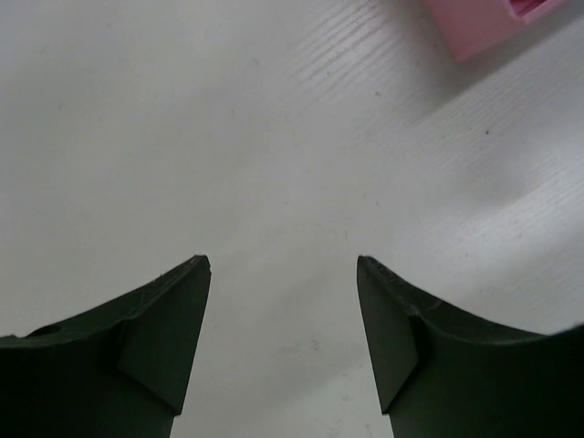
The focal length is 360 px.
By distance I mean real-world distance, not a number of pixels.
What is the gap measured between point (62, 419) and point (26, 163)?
248mm

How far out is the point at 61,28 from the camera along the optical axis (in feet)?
0.741

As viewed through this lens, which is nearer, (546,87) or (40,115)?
(546,87)

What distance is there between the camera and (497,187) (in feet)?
0.757

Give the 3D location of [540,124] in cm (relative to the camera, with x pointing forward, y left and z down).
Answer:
(22.1, -15.4, -6.2)

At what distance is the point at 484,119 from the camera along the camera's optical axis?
222mm

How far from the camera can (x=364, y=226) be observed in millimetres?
241

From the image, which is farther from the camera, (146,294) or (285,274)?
(285,274)

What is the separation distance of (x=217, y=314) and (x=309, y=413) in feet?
0.349

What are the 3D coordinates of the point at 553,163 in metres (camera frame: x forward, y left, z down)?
(0.225, -0.165, -0.038)

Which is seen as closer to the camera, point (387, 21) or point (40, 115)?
point (387, 21)

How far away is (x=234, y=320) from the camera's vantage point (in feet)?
0.859

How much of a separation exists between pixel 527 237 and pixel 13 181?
35.7cm

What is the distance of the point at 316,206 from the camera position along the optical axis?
24.0cm

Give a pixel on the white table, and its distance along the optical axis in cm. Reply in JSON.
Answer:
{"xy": [183, 109], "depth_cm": 23.2}

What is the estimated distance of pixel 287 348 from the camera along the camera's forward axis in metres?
0.264

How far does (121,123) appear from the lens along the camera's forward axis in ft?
0.775

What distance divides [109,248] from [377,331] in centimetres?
21.5
